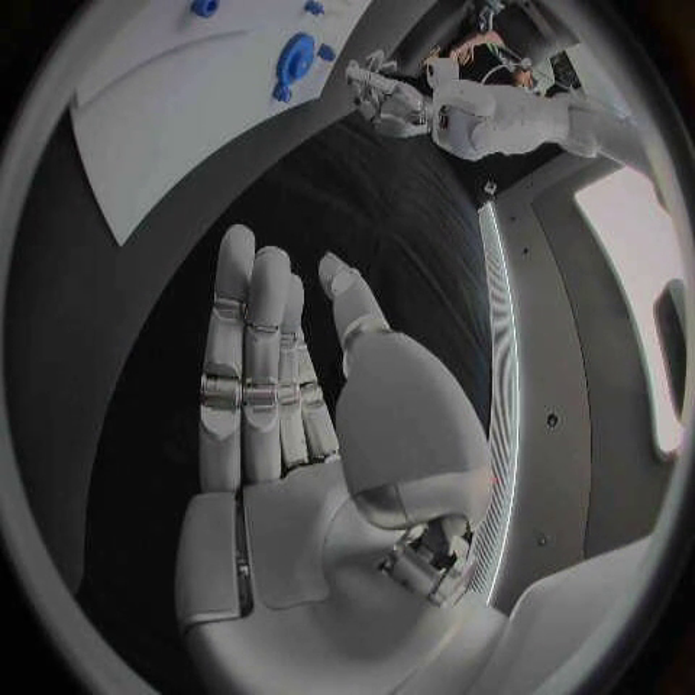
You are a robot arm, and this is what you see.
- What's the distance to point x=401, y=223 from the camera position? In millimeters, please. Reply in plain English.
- Seen from the camera, point x=401, y=223 lies at a depth of 959 mm.
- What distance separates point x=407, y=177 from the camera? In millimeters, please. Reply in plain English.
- The z-distance from the camera to point x=407, y=177 is 1131 mm.
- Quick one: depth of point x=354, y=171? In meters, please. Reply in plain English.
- From the viewpoint of this photo, point x=354, y=171 is 0.866 m away.
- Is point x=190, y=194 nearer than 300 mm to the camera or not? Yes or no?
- Yes
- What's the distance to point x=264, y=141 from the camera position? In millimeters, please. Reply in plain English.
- Measured from the camera, point x=264, y=141 is 232 mm away.
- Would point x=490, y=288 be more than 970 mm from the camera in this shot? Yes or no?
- Yes
